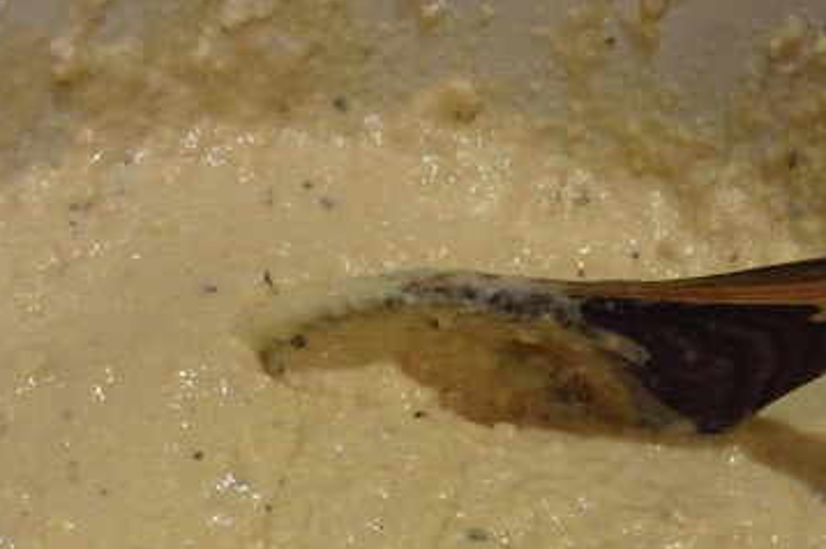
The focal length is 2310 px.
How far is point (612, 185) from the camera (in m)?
0.400
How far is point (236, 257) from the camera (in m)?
0.386
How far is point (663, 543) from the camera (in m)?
0.343
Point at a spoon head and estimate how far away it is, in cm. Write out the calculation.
Position in the image: (469, 347)
Edge pixels: (252, 314), (686, 425)
Size in the image = √((686 − 252)² + (425 − 314)²) = 448 px
Physical size ≈ 7.0 cm
Depth = focal length × physical size ÷ size in the image = 2310 × 7.0 ÷ 448 = 36.1 cm
